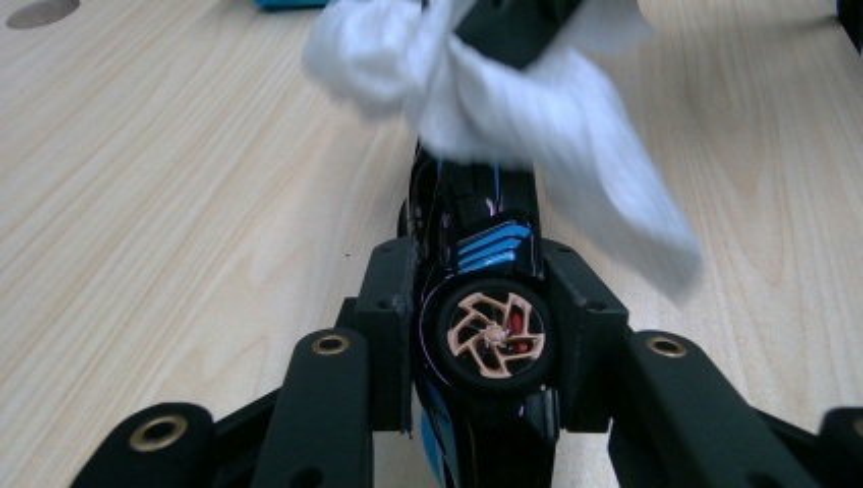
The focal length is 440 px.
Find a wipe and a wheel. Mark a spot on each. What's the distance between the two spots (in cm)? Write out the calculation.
Wipe: at (538, 116), depth ≈ 8.7 cm
Wheel: at (495, 344), depth ≈ 7.6 cm
Gap in the image plane ≈ 4.4 cm
Depth gap = 8.7 − 7.6 = 1.1 cm
Distance = √(gap in the image plane² + depth gap²) = √(4.4² + 1.1²) = 4.5 cm
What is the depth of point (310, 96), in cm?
23.5
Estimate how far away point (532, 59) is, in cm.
10.1
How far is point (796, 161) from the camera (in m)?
0.182
